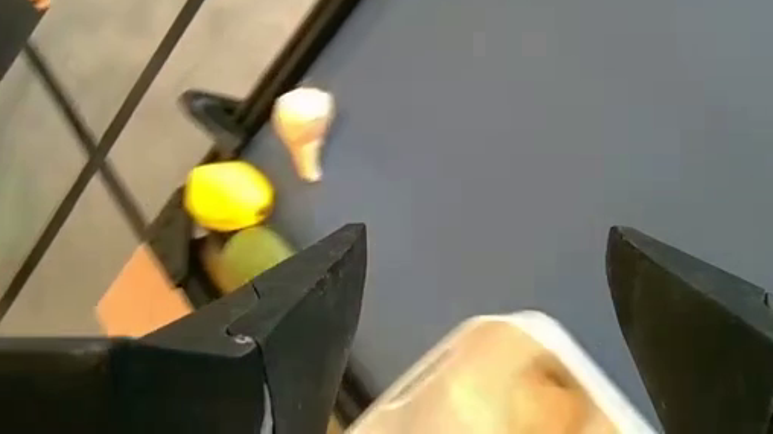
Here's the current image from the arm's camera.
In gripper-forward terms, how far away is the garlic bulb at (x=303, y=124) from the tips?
0.234 m
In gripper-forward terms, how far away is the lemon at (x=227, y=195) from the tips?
0.224 m
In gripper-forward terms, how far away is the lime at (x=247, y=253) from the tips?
0.200 m
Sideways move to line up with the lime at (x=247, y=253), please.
0.136 m to the left
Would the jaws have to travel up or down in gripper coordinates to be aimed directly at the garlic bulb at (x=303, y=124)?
down
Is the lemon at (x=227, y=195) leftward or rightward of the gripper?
left
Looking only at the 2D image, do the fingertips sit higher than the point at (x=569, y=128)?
no
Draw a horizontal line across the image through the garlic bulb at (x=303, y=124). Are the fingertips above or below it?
below
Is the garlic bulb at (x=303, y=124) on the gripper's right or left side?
left
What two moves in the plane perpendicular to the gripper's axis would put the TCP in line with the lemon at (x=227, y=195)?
0.154 m to the left; 0.085 m down
